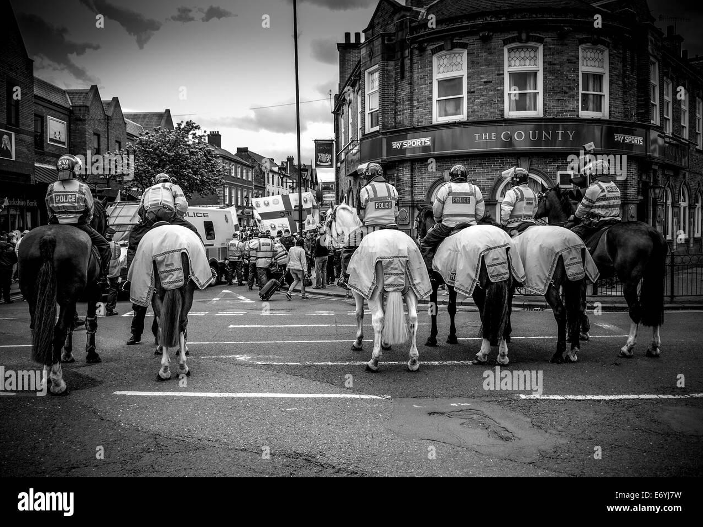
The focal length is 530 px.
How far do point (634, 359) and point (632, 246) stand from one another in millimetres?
1517

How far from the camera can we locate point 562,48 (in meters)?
18.0

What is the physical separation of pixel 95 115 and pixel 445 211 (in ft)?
117

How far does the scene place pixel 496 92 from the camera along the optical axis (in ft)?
59.8

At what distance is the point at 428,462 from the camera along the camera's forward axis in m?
3.73

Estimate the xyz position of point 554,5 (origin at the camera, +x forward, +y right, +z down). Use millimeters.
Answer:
(18323, 7039, -8957)

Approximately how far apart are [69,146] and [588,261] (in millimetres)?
34823

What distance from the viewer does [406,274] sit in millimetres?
6393

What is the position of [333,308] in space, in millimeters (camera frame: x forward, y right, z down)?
(13287, -459, 1129)

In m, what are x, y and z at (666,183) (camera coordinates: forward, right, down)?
(21.55, 12.85, -3.24)

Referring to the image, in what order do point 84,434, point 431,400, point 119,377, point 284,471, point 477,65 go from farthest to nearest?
point 477,65 → point 119,377 → point 431,400 → point 84,434 → point 284,471

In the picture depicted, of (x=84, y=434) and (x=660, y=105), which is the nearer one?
(x=84, y=434)

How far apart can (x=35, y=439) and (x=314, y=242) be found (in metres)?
15.8

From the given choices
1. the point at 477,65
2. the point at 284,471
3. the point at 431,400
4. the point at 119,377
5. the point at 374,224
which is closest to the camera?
the point at 284,471

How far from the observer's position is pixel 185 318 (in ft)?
20.9

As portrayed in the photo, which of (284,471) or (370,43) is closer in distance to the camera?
(284,471)

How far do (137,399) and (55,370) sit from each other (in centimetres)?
97

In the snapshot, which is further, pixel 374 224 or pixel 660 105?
pixel 660 105

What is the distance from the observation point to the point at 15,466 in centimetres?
370

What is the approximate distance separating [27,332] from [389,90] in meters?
15.0

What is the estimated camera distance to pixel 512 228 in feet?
26.0

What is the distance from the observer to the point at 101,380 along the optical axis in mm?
6036

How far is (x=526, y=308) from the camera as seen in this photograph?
42.0ft
